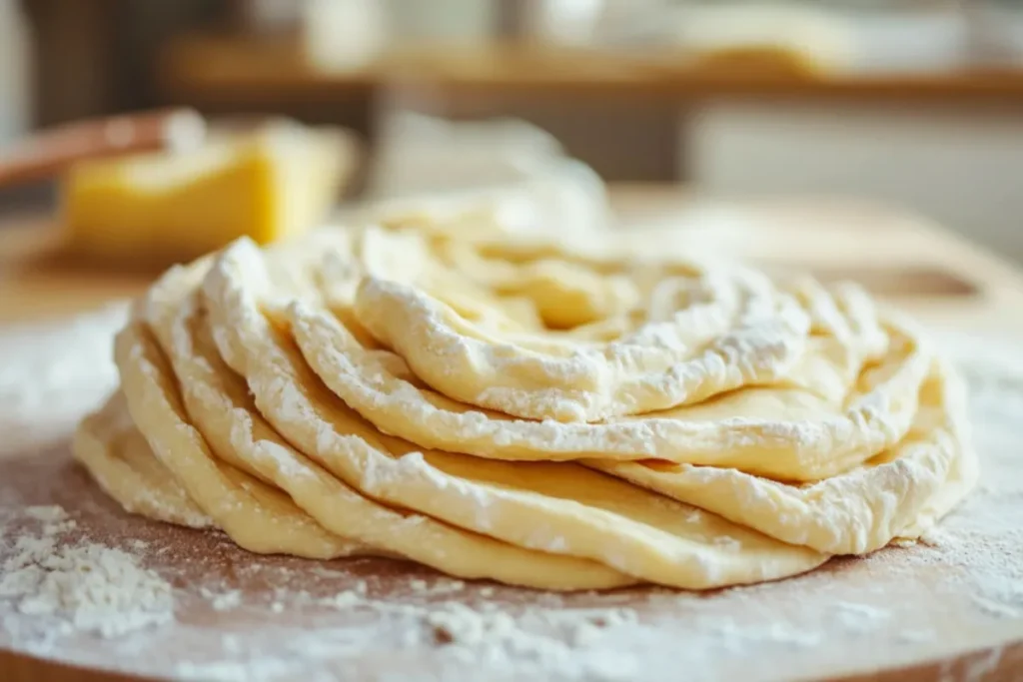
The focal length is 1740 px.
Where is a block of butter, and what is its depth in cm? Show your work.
Pixel: (206, 195)
Edges: (65, 223), (353, 162)
Apparent span = sqrt((353 - 65)^2 + (223 - 162)^2) = 294 px
Real span: about 12.7 cm
Depth = focal length * real span / apparent span = 1740 * 12.7 / 294 = 75.2 cm
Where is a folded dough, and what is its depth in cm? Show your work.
Pixel: (529, 412)
Edges: (88, 418), (966, 436)
Apparent span = sqrt((966 - 88)^2 + (436 - 418)^2) = 878 px
Real span: about 21.7 cm
Depth = focal length * real span / apparent span = 1740 * 21.7 / 878 = 43.0 cm
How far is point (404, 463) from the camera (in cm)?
40.7
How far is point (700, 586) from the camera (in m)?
0.40
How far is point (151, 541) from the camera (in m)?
0.42
